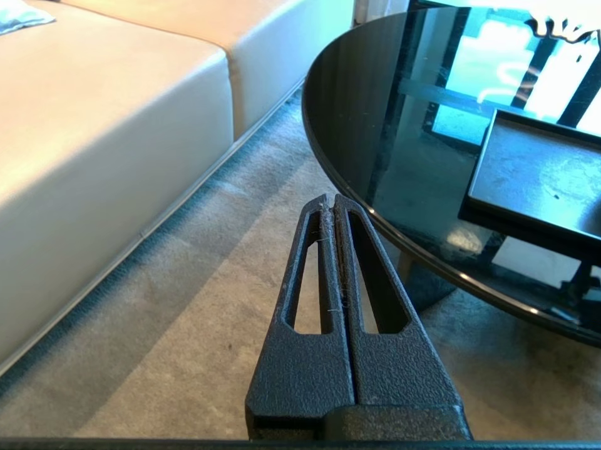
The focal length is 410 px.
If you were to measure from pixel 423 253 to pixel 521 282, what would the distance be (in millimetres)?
109

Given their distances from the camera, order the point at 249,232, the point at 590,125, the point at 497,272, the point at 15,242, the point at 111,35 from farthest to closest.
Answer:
1. the point at 249,232
2. the point at 111,35
3. the point at 590,125
4. the point at 15,242
5. the point at 497,272

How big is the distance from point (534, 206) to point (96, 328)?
0.849 metres

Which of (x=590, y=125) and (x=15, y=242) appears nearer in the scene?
(x=15, y=242)

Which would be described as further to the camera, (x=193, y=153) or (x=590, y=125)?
(x=193, y=153)

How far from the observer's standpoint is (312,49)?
4.332 ft

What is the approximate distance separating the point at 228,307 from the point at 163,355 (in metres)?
0.172

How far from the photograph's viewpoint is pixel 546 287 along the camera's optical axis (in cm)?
45.0

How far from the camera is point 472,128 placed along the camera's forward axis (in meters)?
0.665

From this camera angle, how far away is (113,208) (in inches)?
29.89

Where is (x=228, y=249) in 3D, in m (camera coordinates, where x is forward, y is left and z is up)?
(1.049, 0.187, -0.064)

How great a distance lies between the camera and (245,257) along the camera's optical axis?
103.1 cm

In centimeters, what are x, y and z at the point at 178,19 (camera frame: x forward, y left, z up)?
(99.9, 29.9, 50.4)

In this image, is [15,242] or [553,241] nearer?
[553,241]

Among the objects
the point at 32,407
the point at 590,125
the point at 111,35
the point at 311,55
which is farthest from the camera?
the point at 311,55

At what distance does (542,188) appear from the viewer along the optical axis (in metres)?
0.559

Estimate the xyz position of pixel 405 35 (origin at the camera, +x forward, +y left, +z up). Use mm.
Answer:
(901, -231, 414)

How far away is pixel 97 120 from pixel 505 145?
2.151 feet

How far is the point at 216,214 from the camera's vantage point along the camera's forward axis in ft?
3.725

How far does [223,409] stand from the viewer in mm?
755

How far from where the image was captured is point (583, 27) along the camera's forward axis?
0.958 metres

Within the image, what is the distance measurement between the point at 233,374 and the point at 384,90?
61.5cm

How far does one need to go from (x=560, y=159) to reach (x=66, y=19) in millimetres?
1076
